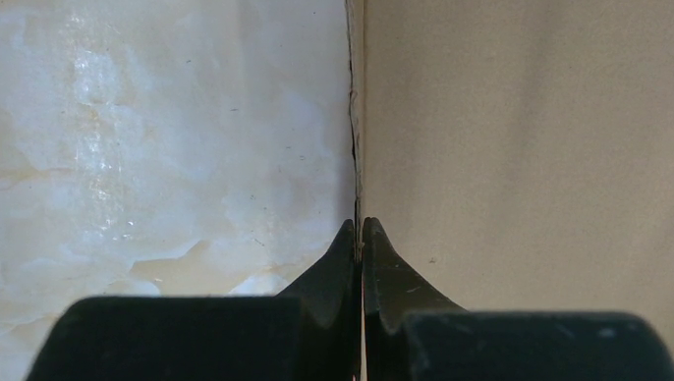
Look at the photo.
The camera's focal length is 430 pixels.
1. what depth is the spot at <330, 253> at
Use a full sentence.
From the lens, the spot at <330, 253> is about 11 cm away.
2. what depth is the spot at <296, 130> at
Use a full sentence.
From the lens, the spot at <296, 130> is about 15 cm away.
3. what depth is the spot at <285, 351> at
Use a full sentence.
From the lens, the spot at <285, 351> is about 3 cm away.
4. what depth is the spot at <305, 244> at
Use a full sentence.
From the lens, the spot at <305, 244> is about 17 cm away.
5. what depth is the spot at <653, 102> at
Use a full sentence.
From the lens, the spot at <653, 102> is about 16 cm away.
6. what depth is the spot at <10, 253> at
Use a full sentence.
From the lens, the spot at <10, 253> is about 16 cm away.
